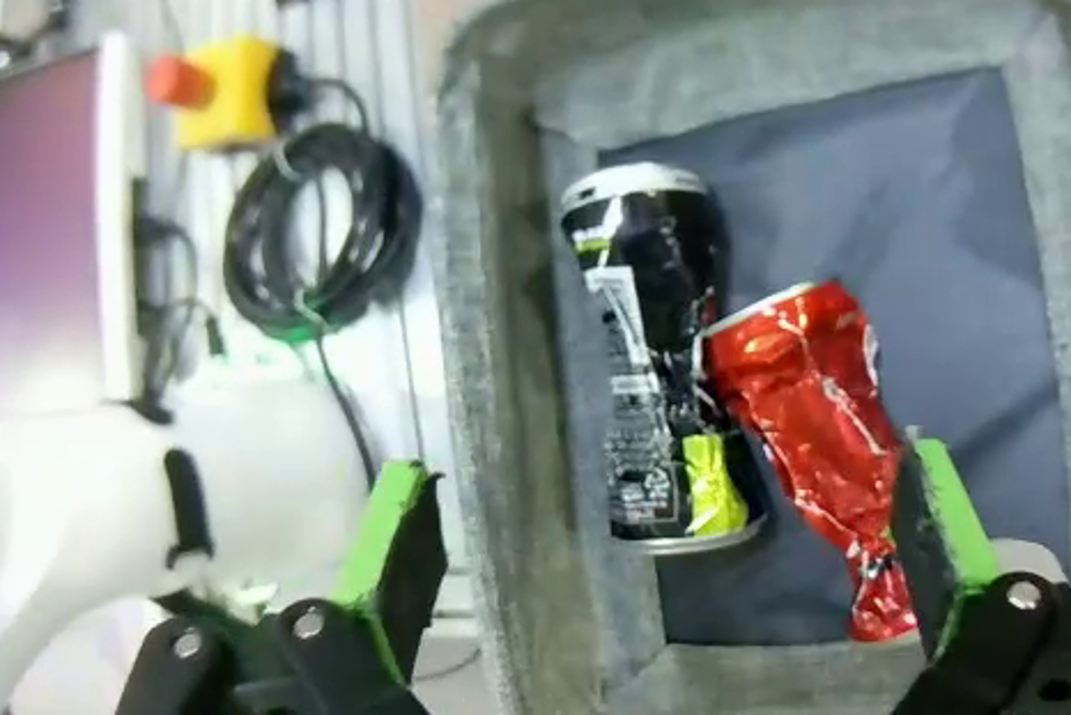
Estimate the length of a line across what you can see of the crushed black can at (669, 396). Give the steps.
True span: about 12.9 cm
Endpoints: (632, 164), (694, 549)
Span in pixels = sqrt((694 - 632)^2 + (549 - 164)^2) = 390 px
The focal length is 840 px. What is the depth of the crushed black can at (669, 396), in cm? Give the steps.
Depth = focal length * true span / span in pixels = 840 * 12.9 / 390 = 27.8 cm
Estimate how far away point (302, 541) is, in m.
0.47
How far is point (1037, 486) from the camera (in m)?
0.27
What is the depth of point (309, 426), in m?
0.48
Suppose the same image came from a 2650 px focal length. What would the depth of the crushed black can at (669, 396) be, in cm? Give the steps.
Depth = focal length * true span / span in pixels = 2650 * 12.9 / 390 = 87.7 cm
